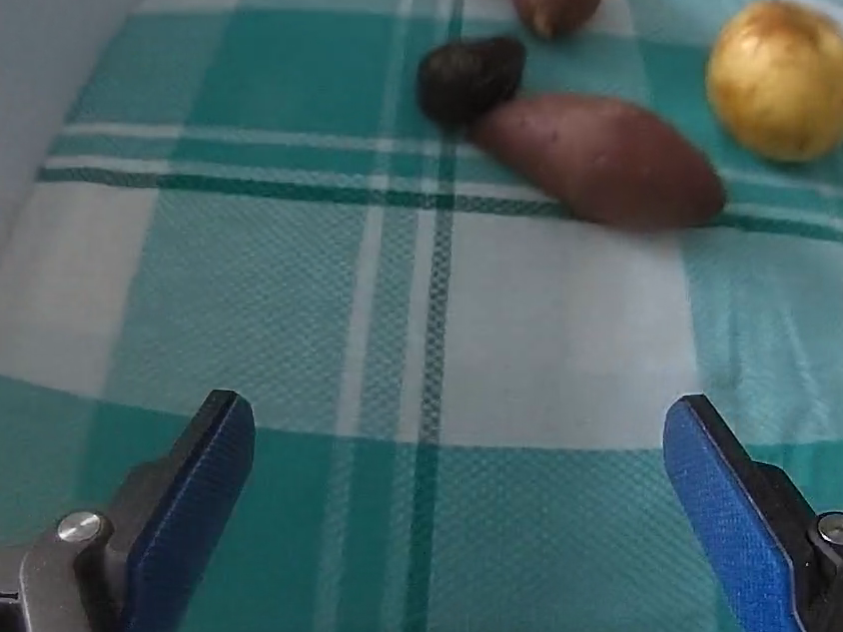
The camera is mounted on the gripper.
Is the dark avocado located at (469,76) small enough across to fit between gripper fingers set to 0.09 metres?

Yes

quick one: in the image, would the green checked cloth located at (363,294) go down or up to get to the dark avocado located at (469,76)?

Up

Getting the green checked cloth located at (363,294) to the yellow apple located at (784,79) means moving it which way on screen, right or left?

Right

